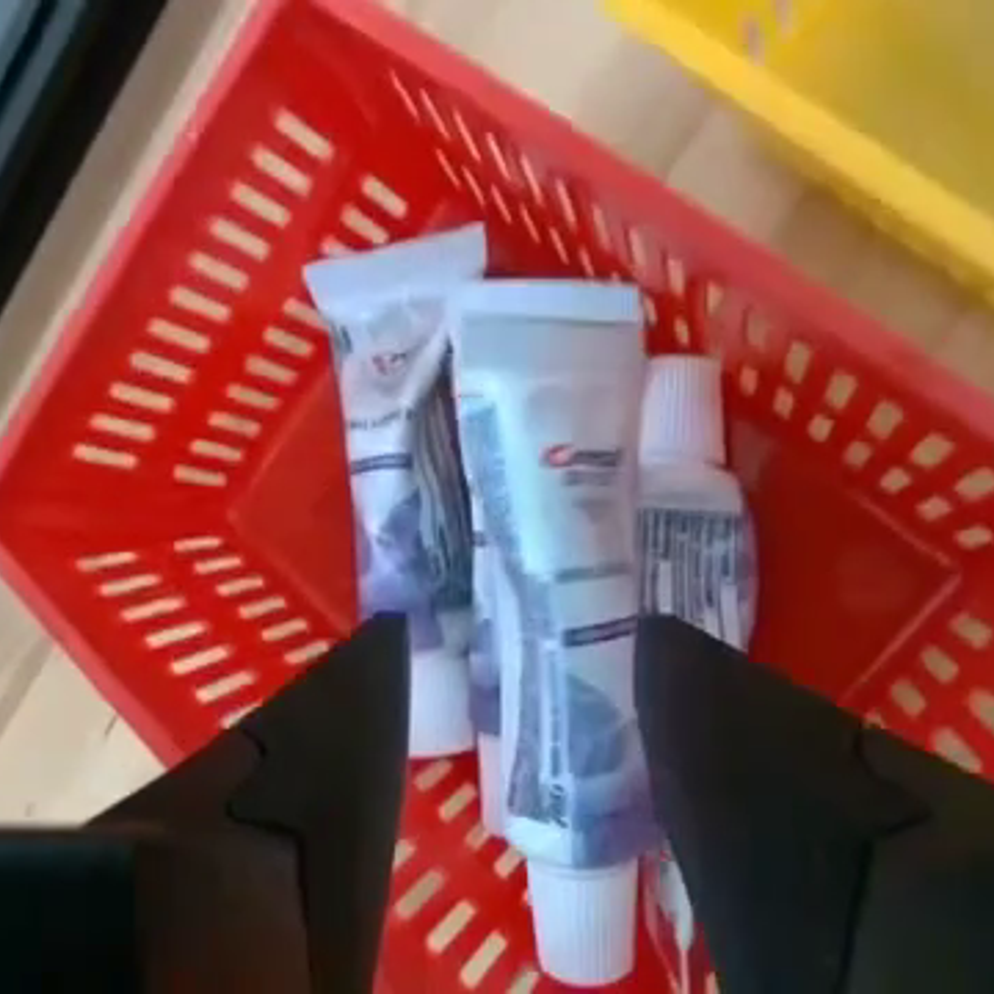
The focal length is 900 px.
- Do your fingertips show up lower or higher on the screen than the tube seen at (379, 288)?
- lower
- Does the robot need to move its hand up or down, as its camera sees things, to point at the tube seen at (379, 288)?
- up
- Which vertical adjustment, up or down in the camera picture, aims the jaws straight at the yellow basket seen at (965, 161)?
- up
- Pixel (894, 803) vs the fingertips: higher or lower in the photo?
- lower
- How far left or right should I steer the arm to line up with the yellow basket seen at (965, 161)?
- right by 76 millimetres
